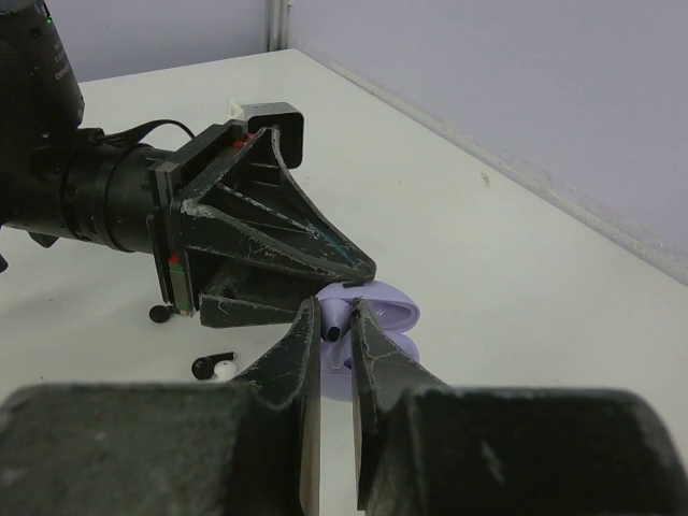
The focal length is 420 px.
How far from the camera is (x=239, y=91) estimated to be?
612mm

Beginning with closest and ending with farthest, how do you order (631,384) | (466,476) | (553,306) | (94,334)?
(466,476)
(94,334)
(631,384)
(553,306)

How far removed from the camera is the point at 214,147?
21.3 cm

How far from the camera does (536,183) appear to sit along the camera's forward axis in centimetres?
54.5

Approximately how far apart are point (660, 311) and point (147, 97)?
66.4cm

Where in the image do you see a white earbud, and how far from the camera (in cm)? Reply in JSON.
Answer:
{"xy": [223, 371], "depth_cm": 29.9}

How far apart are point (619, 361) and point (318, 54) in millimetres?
647

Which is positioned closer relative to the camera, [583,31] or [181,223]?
[181,223]

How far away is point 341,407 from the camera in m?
0.107

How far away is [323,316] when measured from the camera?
4.80 inches

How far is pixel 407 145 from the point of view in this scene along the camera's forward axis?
0.582 meters

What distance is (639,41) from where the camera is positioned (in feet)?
1.353

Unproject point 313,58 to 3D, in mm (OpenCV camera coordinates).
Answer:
(-54, -358, 745)

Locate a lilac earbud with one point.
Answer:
[338,320]

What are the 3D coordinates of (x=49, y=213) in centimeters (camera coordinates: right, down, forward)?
(-14.6, -2.3, 20.7)

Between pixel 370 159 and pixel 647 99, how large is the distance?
303mm

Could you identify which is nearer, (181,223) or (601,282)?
(181,223)

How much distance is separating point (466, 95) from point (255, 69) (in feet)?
1.113

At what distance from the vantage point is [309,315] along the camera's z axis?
12.3 cm
